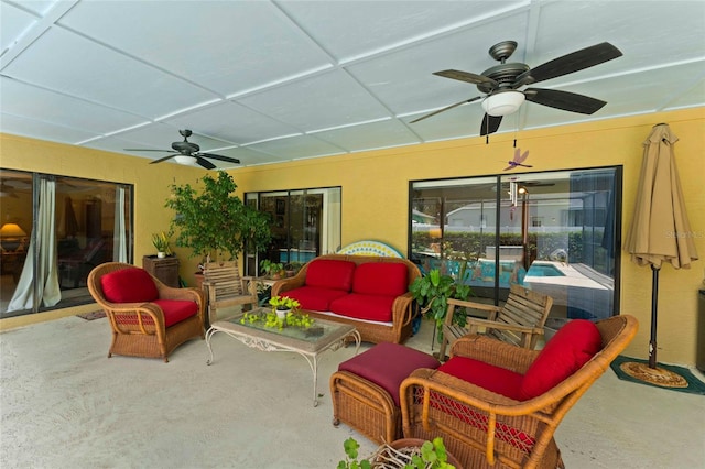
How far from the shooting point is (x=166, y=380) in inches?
107

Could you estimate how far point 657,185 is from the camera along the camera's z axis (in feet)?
9.16

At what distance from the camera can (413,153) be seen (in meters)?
4.43

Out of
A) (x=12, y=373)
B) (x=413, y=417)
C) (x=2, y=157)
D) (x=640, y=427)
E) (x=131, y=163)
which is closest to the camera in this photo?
(x=413, y=417)

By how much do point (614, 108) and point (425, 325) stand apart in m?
3.38

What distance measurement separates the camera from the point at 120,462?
1783 millimetres

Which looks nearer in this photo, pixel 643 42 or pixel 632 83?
pixel 643 42

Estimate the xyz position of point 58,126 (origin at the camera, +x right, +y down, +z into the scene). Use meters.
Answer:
(-3.70, -1.37, 3.68)

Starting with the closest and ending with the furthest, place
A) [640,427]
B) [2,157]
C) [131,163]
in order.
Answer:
[640,427], [2,157], [131,163]

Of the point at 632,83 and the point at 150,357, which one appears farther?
the point at 150,357

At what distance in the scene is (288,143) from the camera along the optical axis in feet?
14.4

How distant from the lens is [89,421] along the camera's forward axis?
2.15m

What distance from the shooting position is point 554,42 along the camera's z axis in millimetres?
1979

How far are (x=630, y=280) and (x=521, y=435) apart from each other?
9.80 feet

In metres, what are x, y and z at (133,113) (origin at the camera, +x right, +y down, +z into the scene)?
(-2.45, -1.35, 3.27)

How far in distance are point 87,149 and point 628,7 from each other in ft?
21.6

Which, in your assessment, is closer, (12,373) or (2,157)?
(12,373)

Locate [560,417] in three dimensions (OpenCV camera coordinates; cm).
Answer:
(93, 82, 131)

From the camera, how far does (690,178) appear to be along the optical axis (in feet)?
9.87

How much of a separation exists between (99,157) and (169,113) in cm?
264

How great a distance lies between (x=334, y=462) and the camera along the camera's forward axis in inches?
70.4

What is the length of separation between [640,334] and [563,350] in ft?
9.34

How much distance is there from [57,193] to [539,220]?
6.99 metres
